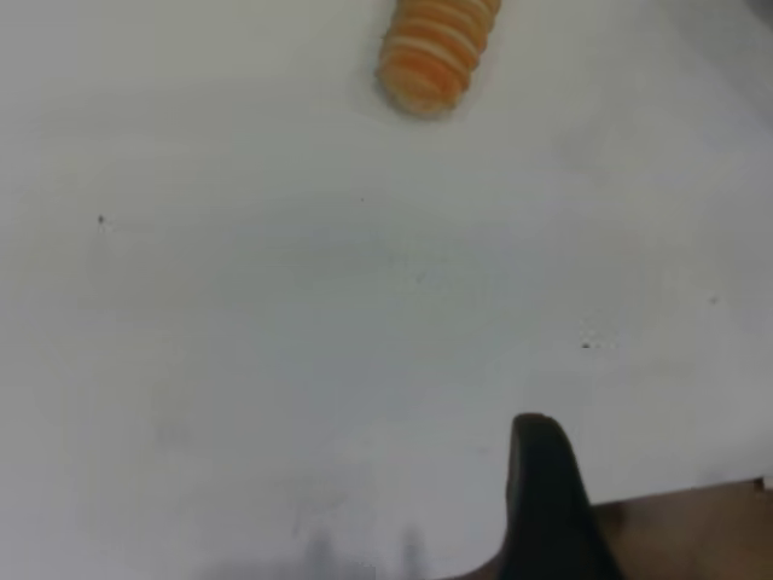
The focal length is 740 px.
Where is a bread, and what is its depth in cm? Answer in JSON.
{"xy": [437, 51], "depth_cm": 45.1}
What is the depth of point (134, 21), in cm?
49.5
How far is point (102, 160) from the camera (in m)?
0.46
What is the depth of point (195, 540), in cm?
39.3
